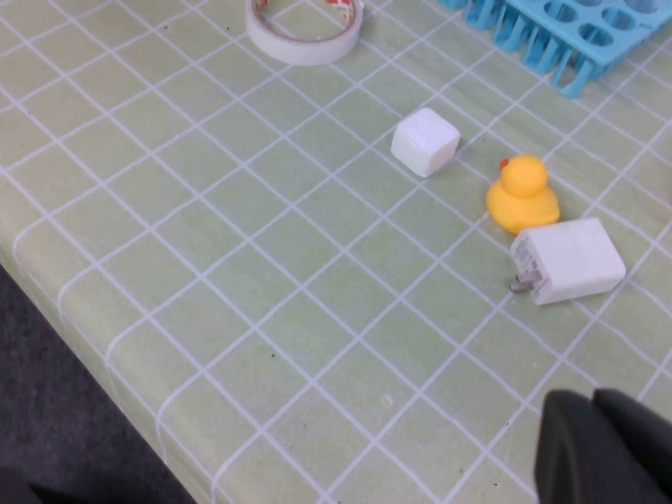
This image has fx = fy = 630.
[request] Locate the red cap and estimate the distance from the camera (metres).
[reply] I can't see the red cap here.
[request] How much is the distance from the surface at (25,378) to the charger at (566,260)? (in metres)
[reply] Estimated: 1.033 metres.
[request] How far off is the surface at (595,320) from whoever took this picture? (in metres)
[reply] It's about 0.415 metres away.
